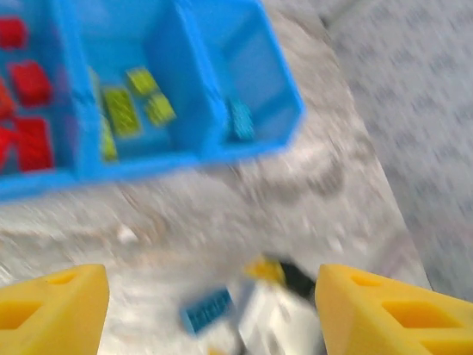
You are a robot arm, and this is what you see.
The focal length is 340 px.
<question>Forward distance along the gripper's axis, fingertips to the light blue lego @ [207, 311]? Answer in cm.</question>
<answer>21.4cm more.</answer>
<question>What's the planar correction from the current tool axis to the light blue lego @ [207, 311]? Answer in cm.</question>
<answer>You'd move 0.3cm left and 27.0cm down.</answer>
